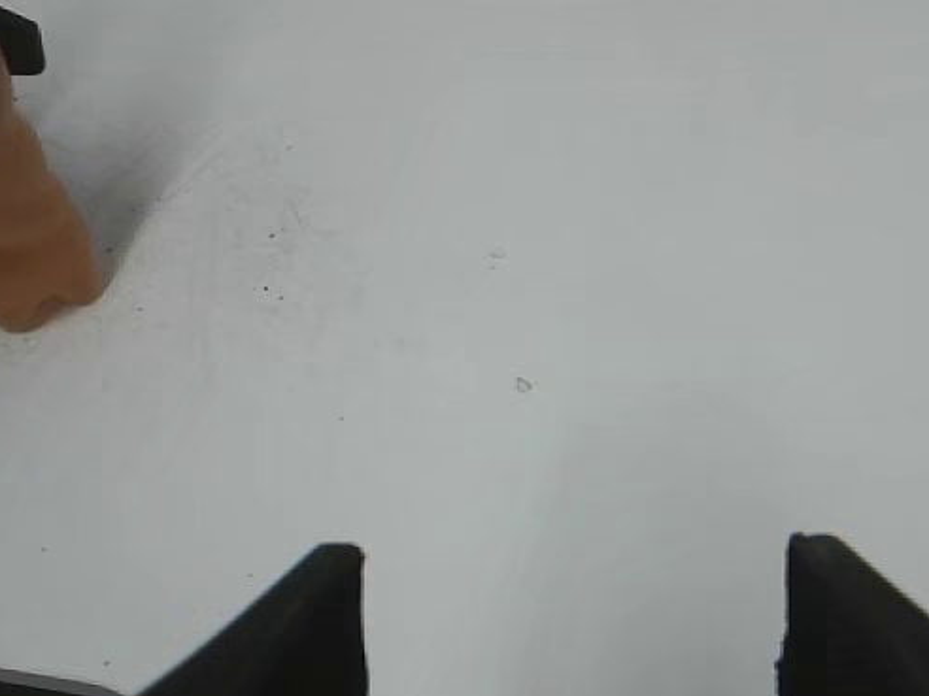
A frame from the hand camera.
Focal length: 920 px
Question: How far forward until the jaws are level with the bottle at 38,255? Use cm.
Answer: 28.0 cm

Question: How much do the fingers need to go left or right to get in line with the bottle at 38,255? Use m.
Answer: 0.215 m to the left

